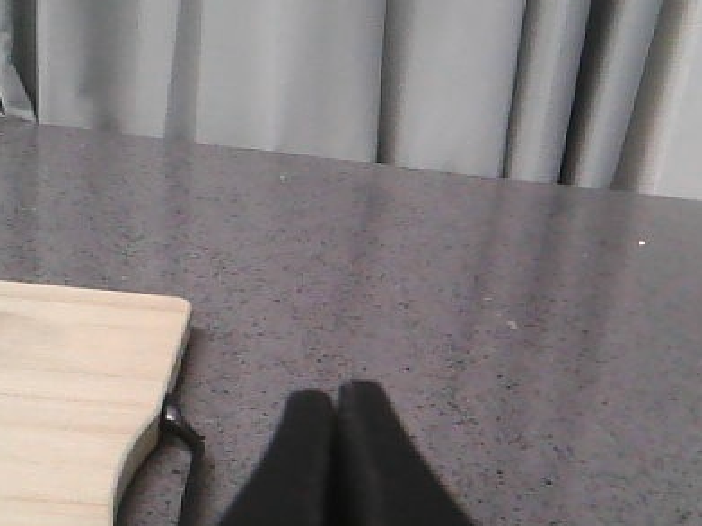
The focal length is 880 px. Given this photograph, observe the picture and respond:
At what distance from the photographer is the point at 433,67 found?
741mm

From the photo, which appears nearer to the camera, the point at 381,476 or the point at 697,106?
the point at 381,476

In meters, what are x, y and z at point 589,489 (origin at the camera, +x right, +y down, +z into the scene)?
(0.101, 0.096, 0.383)

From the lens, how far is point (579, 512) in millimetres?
368

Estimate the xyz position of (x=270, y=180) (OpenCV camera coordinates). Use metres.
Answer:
(-0.064, -0.065, 0.690)

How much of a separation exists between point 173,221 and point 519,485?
311mm

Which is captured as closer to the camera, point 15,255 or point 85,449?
point 85,449

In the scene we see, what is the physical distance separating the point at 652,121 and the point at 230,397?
1.661 feet

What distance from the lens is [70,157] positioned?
2.236ft

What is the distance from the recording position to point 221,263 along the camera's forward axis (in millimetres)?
541

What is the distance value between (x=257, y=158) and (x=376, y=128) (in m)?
0.107

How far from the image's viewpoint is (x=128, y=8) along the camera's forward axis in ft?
2.435

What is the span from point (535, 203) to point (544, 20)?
0.151 m

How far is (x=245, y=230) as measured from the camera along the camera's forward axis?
23.36 inches

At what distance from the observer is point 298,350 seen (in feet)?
1.493

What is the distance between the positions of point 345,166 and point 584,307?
27.3 cm

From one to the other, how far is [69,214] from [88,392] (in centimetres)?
24.6

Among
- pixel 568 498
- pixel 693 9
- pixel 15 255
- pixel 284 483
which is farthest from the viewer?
pixel 693 9

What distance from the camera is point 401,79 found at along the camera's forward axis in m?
0.754

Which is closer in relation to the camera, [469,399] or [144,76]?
[469,399]

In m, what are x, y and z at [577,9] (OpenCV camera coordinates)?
(0.185, -0.207, 0.710)

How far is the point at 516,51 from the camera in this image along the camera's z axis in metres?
0.722

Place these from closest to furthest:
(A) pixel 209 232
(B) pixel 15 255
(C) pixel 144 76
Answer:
1. (B) pixel 15 255
2. (A) pixel 209 232
3. (C) pixel 144 76
